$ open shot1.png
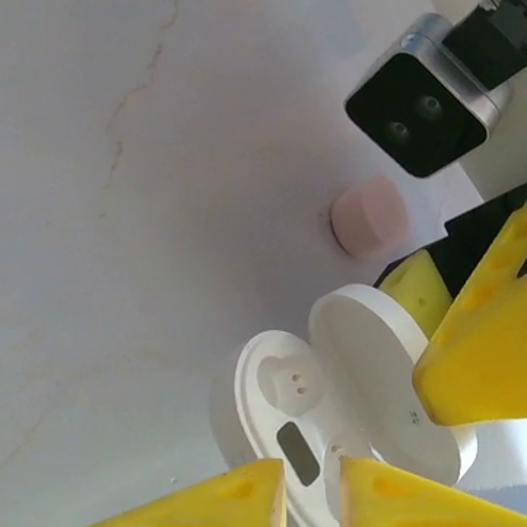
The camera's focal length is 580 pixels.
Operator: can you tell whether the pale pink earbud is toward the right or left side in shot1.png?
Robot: Right
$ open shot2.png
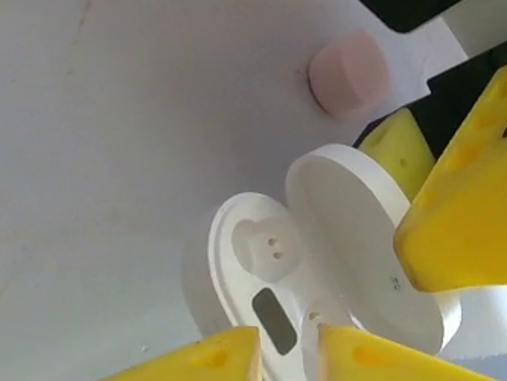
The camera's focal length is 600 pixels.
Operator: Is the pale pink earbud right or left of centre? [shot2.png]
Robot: Right
